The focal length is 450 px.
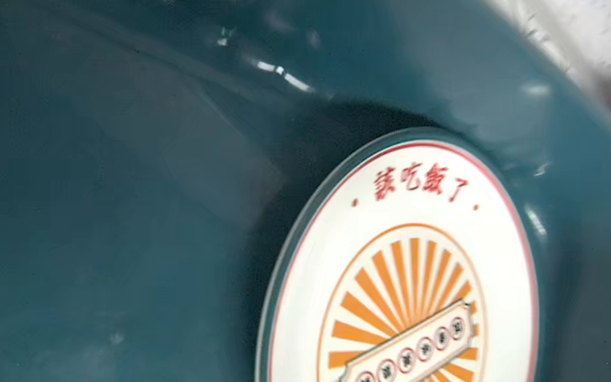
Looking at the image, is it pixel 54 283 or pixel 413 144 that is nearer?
pixel 54 283

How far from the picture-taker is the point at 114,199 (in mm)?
150

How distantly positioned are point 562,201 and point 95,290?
228 mm

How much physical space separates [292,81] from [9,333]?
0.407ft

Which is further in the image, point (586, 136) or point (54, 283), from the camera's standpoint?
point (586, 136)

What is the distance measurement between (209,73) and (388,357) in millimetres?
132

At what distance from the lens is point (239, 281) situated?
169 mm

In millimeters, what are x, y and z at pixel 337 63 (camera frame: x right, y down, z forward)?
(12, -44, 172)

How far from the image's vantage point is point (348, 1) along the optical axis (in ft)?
0.486

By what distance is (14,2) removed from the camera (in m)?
0.139

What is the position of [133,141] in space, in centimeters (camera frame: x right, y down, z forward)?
(-5.7, -1.5, 15.3)

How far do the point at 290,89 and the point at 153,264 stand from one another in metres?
0.081

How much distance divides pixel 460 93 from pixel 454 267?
0.267 ft

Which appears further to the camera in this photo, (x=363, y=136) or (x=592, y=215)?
(x=592, y=215)

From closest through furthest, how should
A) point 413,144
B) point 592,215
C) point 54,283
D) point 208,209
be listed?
point 54,283 < point 208,209 < point 413,144 < point 592,215

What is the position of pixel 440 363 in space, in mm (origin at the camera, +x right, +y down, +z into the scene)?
(66, 79, 208)

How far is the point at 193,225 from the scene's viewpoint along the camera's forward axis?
0.161 m

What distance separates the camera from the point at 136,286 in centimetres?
15.2

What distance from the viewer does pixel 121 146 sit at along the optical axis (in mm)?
151

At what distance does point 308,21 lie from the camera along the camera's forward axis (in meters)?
0.158

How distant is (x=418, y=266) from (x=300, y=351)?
2.85 inches

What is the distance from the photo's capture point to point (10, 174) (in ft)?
0.447

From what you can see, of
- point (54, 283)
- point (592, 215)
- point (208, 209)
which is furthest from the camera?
point (592, 215)
